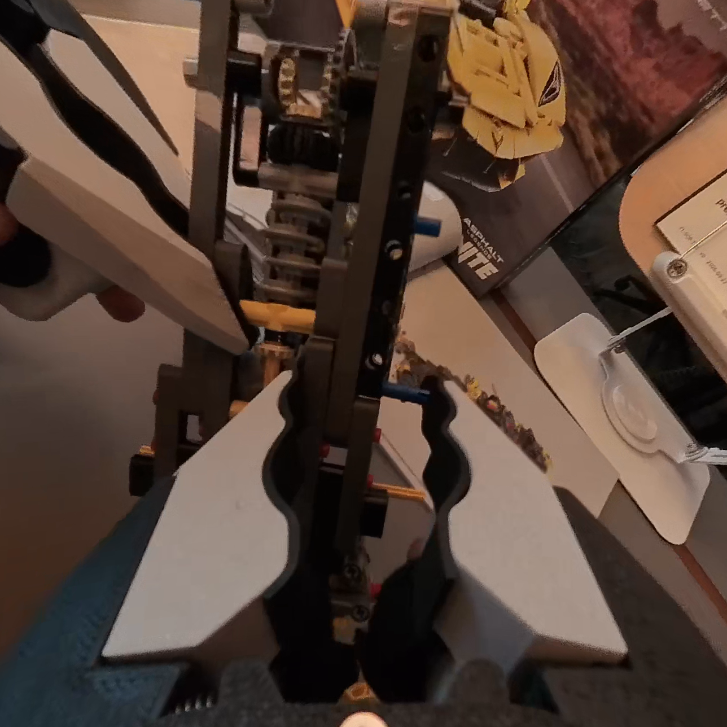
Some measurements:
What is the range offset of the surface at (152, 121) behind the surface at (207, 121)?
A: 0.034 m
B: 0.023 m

A

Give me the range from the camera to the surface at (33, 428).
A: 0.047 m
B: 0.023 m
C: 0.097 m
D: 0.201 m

D

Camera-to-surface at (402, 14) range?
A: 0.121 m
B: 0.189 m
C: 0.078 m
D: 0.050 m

A

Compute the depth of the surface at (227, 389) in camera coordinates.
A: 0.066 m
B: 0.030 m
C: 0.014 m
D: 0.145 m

D

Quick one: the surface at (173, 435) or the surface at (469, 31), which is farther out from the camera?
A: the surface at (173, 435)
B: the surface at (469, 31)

B

